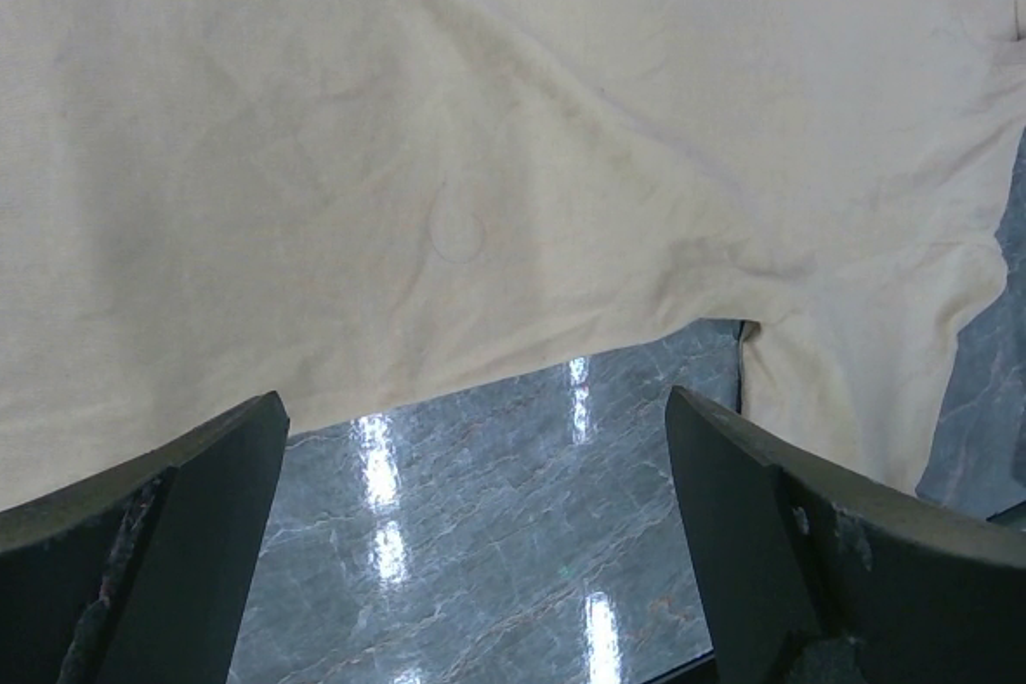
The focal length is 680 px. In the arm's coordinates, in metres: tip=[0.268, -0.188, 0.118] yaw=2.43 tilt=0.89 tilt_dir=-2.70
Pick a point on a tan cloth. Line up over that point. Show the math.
Tan cloth: at (356, 160)
Spot straight below the gripper: (342, 353)
Offset right in the image ≈ 0.006 m
Offset up in the image ≈ 0.068 m
Image right, in the arm's axes = (cos(yaw), sin(yaw)) = (cos(2.43), sin(2.43)) = (-0.757, 0.653)
Image up, in the arm's axes = (-sin(yaw), cos(yaw)) = (-0.653, -0.757)
Move = offset right × image right + offset up × image up = 0.006 × (-0.757, 0.653) + 0.068 × (-0.653, -0.757) = (-0.049, -0.048) m
New position = tip + move = (0.268, -0.188) + (-0.049, -0.048) = (0.219, -0.236) m
Length of the move = √((-0.049)² + (-0.048)²) = 0.069 m
Lined up already (within 0.02 m)? 0.069 ≥ 0.02, so no
